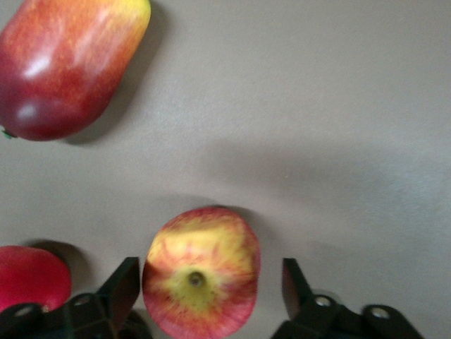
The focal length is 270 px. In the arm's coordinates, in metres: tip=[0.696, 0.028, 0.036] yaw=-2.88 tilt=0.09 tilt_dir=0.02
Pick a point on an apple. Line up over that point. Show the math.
Apple: pixel (201, 271)
Going straight down, the gripper lands at: (210, 276)
Gap right in the picture ~ -0.001 m
Gap up in the picture ~ 0.014 m
Picture right, in the arm's axes = (cos(yaw), sin(yaw)) = (cos(-2.88), sin(-2.88)) = (-0.966, -0.259)
Picture up, in the arm's axes = (-sin(yaw), cos(yaw)) = (0.259, -0.966)
Move = gap right * picture right + gap up * picture up = -0.001 * (-0.966, -0.259) + 0.014 * (0.259, -0.966) = (0.005, -0.013) m
Target = tip + move = (0.696, 0.028) + (0.005, -0.013) = (0.701, 0.015) m
Length of the move = sqrt(0.005**2 + (-0.013)**2) = 0.014 m
Lined up before moving (within 0.02 m)? 0.014 < 0.02, so yes
